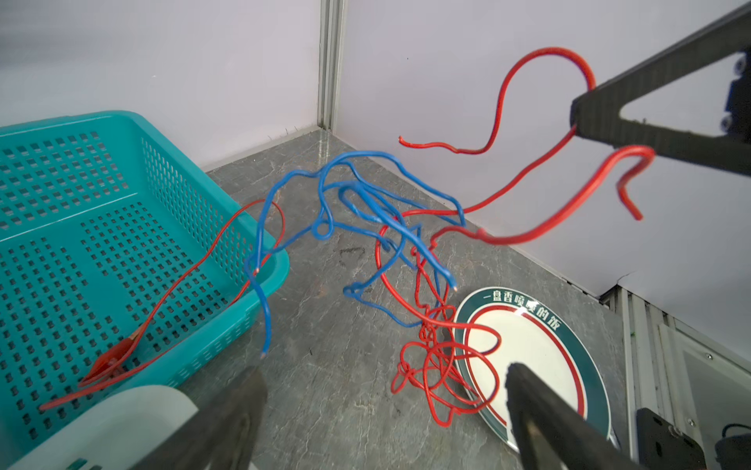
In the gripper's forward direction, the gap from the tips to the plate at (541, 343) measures 20.0 cm.
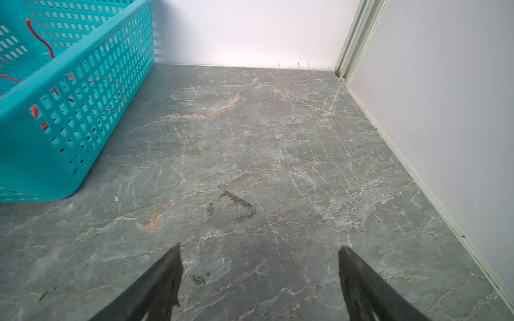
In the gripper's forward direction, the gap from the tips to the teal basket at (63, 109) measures 9.1 cm.
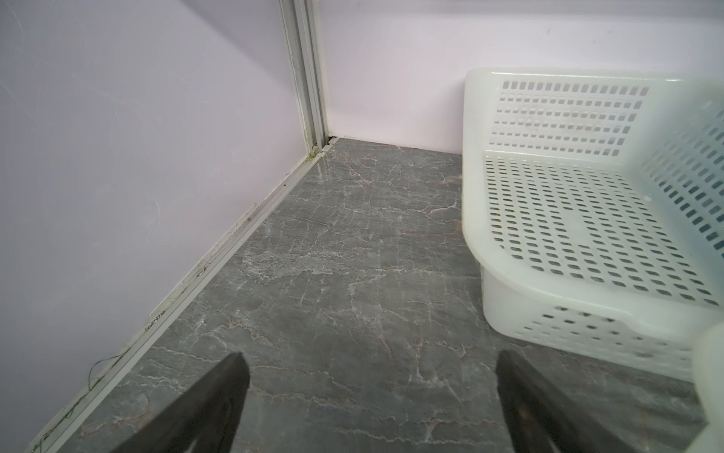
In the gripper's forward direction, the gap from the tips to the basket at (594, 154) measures 28.6 cm.
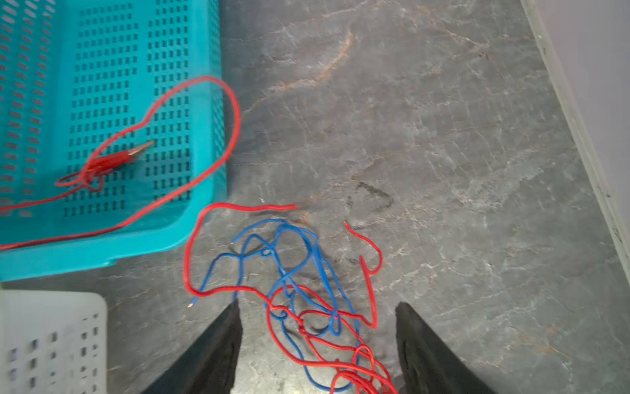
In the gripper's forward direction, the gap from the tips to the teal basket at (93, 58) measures 25.2 cm.
